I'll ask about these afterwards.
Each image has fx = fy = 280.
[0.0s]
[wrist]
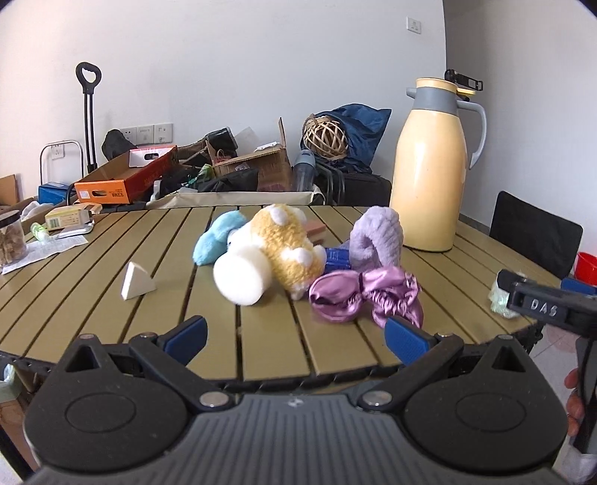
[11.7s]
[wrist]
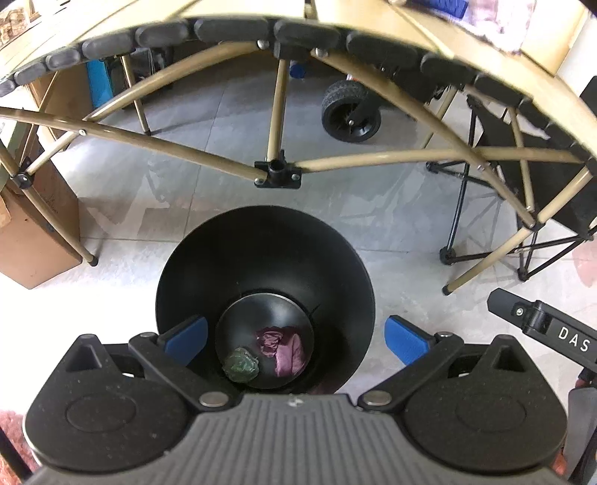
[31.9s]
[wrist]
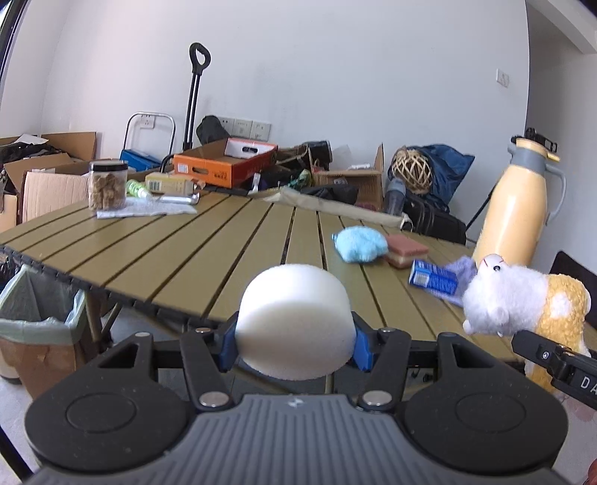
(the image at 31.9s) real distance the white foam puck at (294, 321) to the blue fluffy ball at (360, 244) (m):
0.328
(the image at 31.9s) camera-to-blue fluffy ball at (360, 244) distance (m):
0.423
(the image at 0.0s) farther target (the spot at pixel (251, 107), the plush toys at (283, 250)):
spot at pixel (251, 107)
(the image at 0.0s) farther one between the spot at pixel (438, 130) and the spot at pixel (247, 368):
spot at pixel (438, 130)
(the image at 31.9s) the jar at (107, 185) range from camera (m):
0.435
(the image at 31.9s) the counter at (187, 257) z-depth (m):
0.344
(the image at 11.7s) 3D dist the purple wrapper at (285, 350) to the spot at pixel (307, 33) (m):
0.481
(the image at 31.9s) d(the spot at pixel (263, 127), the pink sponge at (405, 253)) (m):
0.996
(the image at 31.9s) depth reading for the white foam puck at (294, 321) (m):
0.112
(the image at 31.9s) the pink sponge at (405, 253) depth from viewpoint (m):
0.439
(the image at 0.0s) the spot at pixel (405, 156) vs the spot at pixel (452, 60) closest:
spot at pixel (405, 156)
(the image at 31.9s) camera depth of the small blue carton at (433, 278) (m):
0.374
